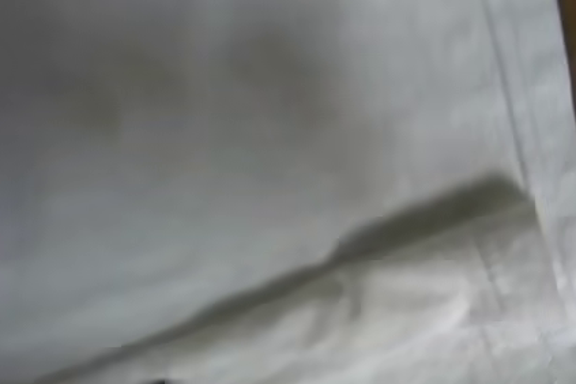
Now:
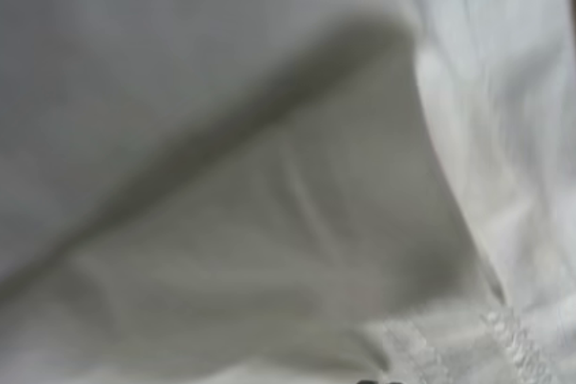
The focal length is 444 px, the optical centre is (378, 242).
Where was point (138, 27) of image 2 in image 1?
[329, 232]
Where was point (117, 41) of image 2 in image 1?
[318, 237]
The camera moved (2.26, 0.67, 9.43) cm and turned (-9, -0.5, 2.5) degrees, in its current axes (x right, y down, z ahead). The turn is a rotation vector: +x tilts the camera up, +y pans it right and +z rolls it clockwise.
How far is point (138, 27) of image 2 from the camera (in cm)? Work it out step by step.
Match in image 1: (329, 232)
Lens distortion: small
Corrected for the turn = (329, 232) rotated by (9, 0.5, -2.5) degrees = (330, 164)
Shift in x = 330 - 138 = 192 px
Pixels from centre = 330 - 378 = -48 px
Depth = (focal length × move right - pixels from centre × move ahead) / shift = (444 × 2.26 - (-48) × 9.43) / 192 = (1003.44 - (-452.64)) / 192 = 1456.08 / 192 = 7.6 cm
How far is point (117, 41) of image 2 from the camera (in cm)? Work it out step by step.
Match in image 1: (318, 237)
Lens distortion: small
Corrected for the turn = (318, 237) rotated by (9, 0.5, -2.5) degrees = (319, 169)
Shift in x = 319 - 117 = 202 px
Pixels from centre = 319 - 378 = -59 px
Depth = (focal length × move right - pixels from centre × move ahead) / shift = (444 × 2.26 - (-59) × 9.43) / 202 = (1003.44 - (-556.37)) / 202 = 1559.81 / 202 = 7.7 cm
